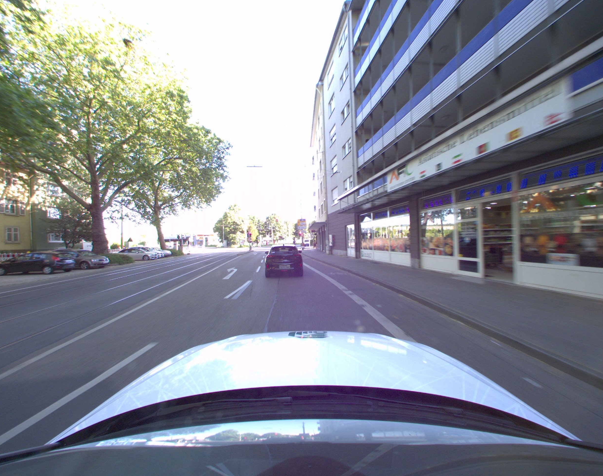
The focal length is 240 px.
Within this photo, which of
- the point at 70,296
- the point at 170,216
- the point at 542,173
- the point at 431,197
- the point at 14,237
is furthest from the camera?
the point at 170,216

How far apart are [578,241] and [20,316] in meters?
12.4

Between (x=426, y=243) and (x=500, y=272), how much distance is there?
2550 millimetres

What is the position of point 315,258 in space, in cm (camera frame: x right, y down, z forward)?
(120, 175, 2024)

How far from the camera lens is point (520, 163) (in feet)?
19.4

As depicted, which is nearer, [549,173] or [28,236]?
[549,173]

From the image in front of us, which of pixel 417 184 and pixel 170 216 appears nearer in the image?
pixel 417 184

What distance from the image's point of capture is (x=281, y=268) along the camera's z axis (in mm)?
9893

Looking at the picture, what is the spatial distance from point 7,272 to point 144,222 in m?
19.0

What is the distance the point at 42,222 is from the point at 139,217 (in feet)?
34.3

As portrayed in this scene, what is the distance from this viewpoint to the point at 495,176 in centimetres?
667

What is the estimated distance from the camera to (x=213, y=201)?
3796cm

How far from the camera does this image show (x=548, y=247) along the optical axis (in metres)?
5.45

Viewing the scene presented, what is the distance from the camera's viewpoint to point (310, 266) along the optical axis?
14.7 meters

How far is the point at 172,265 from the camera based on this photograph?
18307 mm

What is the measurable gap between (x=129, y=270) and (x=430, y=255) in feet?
56.6

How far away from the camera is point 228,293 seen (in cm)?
727

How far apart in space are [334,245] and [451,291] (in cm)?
1629

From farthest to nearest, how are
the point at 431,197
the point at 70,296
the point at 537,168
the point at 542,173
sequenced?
the point at 431,197, the point at 70,296, the point at 542,173, the point at 537,168

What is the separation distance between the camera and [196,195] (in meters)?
39.9

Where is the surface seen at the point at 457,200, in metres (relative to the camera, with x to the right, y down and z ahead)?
(5.98, -1.43, 9.06)

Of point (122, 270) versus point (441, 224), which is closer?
point (441, 224)

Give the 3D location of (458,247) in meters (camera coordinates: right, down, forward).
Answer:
(5.43, 0.34, 8.10)
